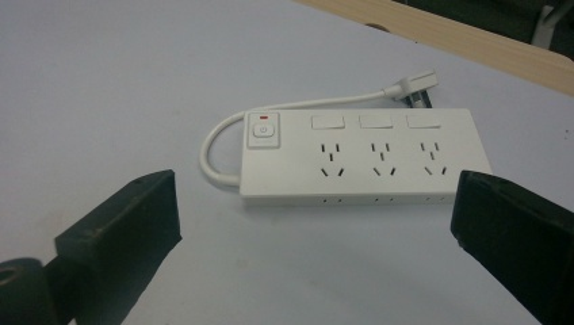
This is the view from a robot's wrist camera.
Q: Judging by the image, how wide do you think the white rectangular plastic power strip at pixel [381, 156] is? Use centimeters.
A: Maybe 8.6 cm.
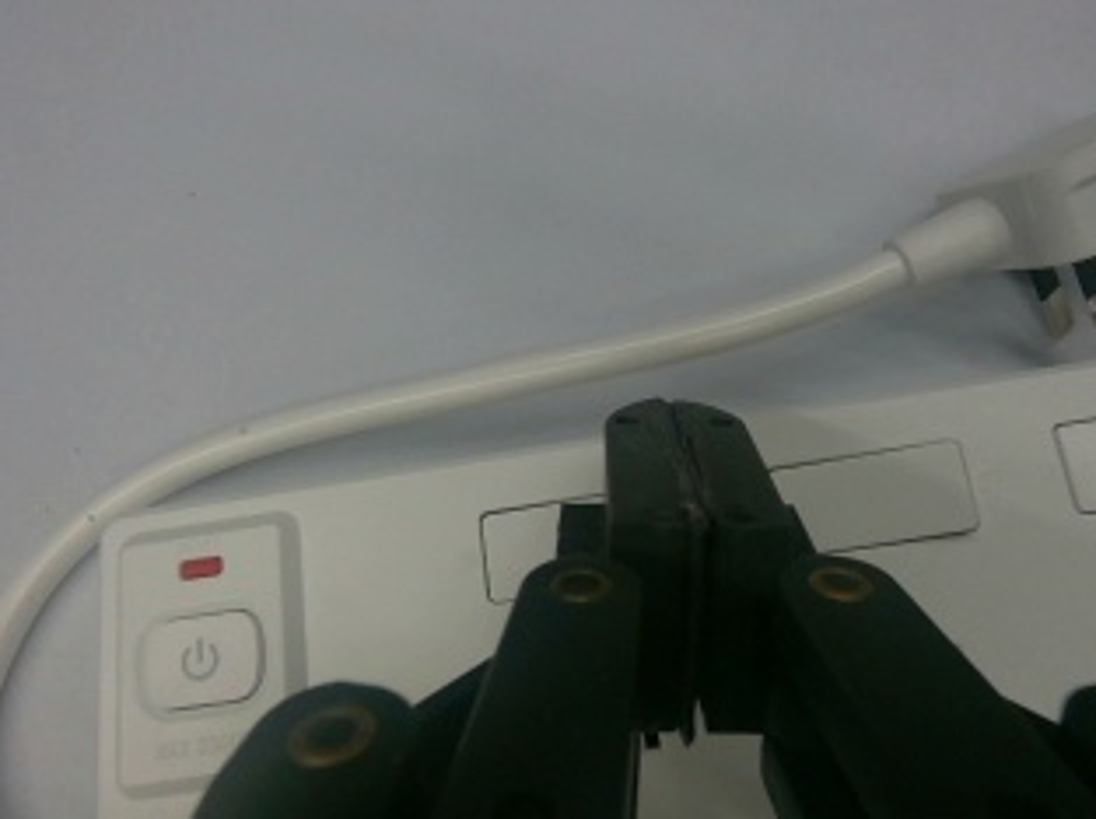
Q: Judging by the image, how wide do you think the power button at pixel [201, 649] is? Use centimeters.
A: Maybe 1.3 cm.
